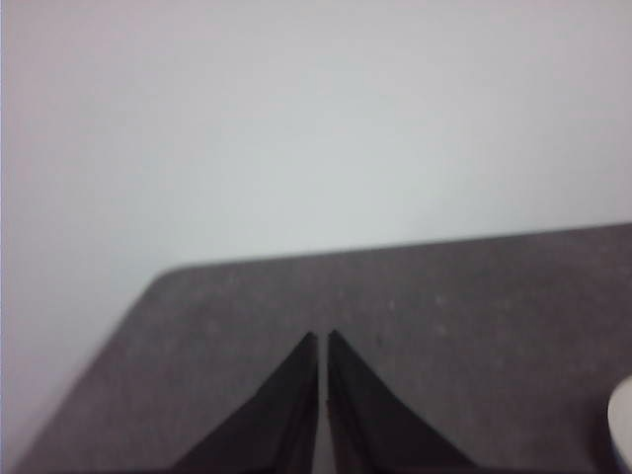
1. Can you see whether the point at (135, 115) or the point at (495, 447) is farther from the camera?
point at (135, 115)
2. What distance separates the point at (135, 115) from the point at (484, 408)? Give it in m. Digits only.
0.603
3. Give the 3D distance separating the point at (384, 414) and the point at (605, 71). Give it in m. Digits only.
0.793
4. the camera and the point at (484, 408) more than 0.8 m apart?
No.
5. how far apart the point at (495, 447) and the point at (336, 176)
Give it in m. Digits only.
0.459
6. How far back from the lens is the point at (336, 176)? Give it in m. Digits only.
0.721
